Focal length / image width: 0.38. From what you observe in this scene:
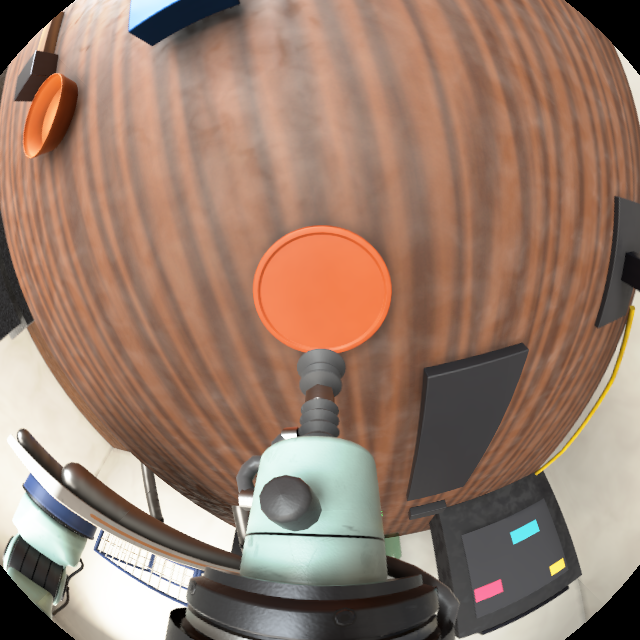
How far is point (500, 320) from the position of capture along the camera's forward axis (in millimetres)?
226

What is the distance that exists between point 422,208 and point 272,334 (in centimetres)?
17.9

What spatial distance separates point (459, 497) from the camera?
0.521 metres

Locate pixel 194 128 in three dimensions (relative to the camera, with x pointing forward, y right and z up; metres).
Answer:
(0.144, -0.109, 0.166)

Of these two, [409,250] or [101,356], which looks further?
[101,356]

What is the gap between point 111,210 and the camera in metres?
0.174

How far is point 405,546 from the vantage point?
1031 mm

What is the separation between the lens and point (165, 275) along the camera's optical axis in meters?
0.212

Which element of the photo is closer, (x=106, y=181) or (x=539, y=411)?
(x=106, y=181)

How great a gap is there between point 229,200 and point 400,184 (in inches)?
5.62

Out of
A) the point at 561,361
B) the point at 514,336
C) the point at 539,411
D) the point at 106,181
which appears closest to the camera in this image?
the point at 106,181

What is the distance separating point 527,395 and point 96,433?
3907 mm

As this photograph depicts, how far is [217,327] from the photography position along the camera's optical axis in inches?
9.44

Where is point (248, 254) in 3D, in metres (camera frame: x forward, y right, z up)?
(0.202, -0.063, 0.058)

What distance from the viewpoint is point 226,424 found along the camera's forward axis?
323mm

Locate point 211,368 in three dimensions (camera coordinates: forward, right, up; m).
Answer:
(0.268, -0.130, -0.058)

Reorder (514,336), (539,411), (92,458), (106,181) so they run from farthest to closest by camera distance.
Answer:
1. (92,458)
2. (539,411)
3. (514,336)
4. (106,181)

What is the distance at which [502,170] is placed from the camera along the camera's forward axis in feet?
0.492

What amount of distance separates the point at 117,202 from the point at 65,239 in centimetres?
13.1

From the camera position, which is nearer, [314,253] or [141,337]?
[314,253]

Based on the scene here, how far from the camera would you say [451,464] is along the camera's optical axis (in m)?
0.353

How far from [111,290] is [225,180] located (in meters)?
0.201

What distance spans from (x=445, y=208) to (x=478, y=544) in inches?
35.58
